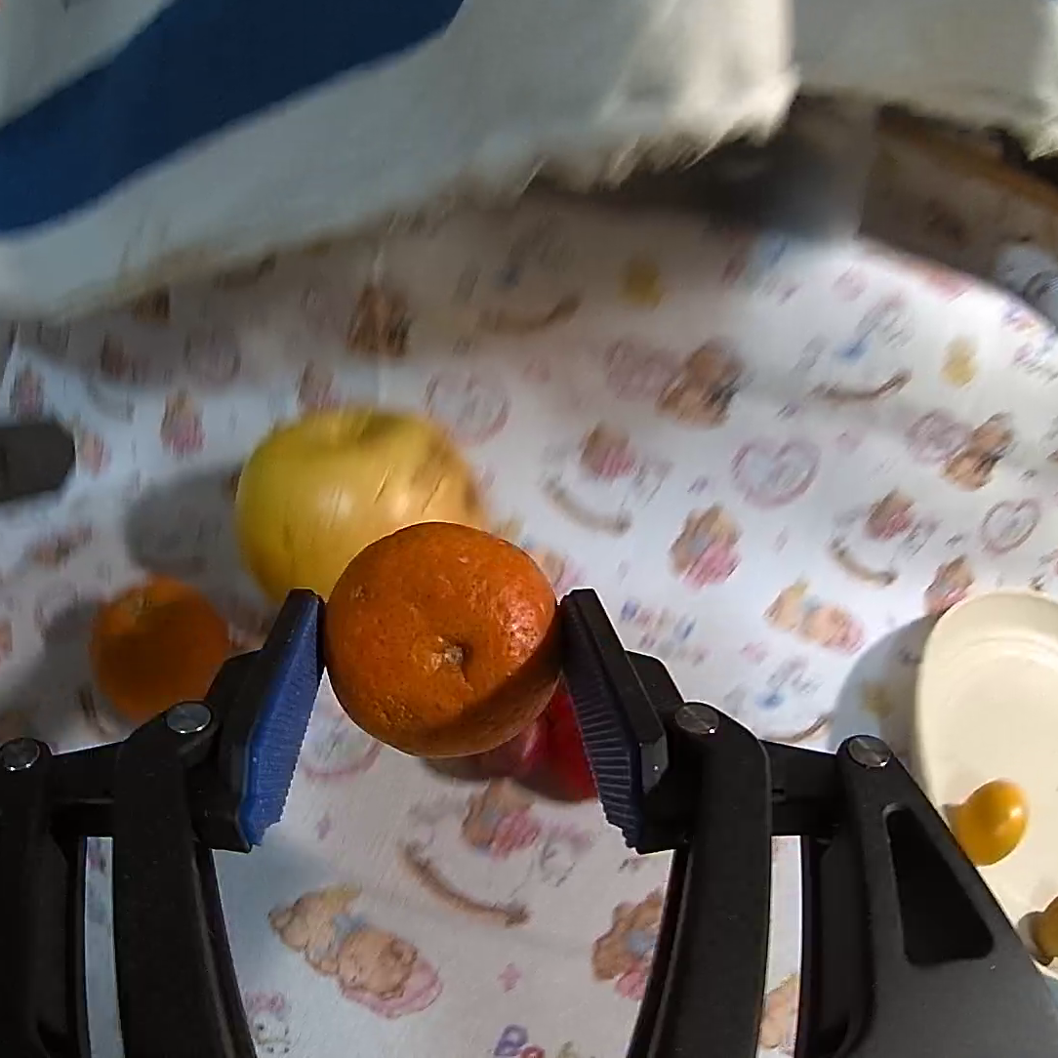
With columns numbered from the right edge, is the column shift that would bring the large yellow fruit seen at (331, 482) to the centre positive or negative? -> negative
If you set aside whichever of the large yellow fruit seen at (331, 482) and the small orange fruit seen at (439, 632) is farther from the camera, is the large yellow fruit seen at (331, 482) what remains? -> no
